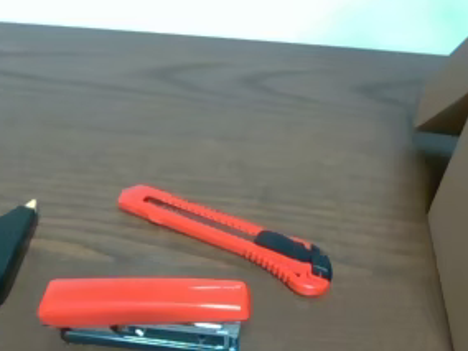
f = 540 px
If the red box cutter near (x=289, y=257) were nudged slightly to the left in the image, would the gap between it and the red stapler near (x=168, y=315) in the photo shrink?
yes
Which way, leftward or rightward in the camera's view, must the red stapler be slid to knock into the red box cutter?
rightward
